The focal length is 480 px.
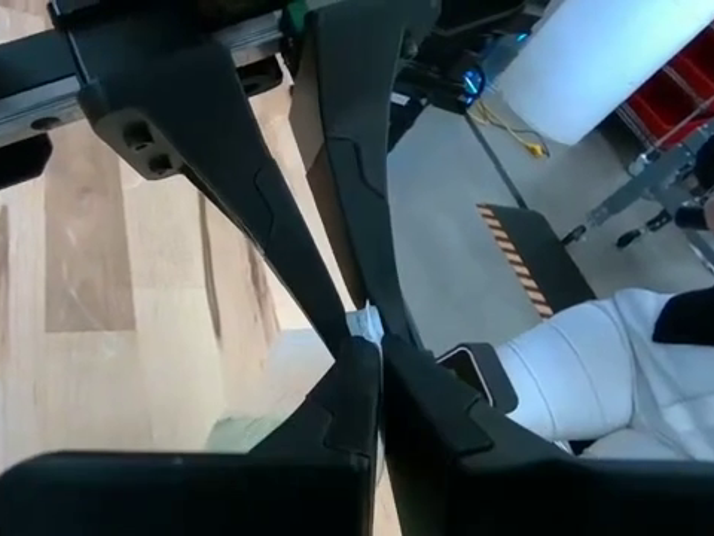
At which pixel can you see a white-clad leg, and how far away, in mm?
[612,372], 701 mm

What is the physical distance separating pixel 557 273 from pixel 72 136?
2198 millimetres

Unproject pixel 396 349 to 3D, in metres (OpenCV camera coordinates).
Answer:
(0.007, 0.016, 0.095)

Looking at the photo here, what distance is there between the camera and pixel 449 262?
183.4 cm

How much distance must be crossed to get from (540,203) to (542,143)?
0.783 m

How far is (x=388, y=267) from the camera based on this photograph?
0.110 meters

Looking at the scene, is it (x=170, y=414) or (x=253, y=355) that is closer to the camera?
(x=170, y=414)

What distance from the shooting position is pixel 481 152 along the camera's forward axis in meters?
2.598

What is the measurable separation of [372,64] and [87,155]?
270 millimetres

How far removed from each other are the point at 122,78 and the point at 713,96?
13.297 ft

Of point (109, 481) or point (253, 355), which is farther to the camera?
point (253, 355)

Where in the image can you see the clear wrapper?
(362, 322)

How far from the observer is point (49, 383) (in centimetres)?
21.3

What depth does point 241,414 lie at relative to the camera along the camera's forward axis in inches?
10.05

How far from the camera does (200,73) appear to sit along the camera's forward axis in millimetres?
88

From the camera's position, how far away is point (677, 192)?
2350 mm

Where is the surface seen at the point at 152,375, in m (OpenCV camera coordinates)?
(-0.106, 0.056, 0.241)

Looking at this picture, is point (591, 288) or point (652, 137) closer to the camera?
point (591, 288)

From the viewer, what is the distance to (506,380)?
307mm
